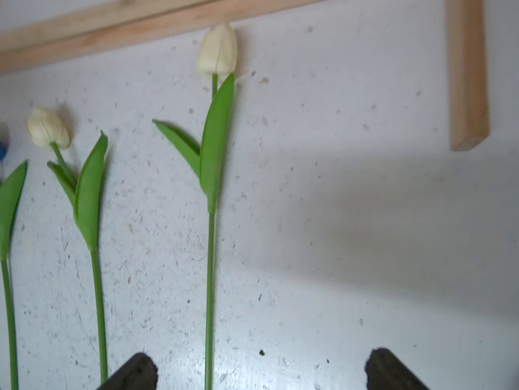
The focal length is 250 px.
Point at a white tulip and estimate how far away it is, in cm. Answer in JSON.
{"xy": [218, 46], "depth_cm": 22.4}
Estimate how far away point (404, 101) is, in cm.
19.5
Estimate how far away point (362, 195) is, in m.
0.197
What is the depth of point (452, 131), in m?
0.181
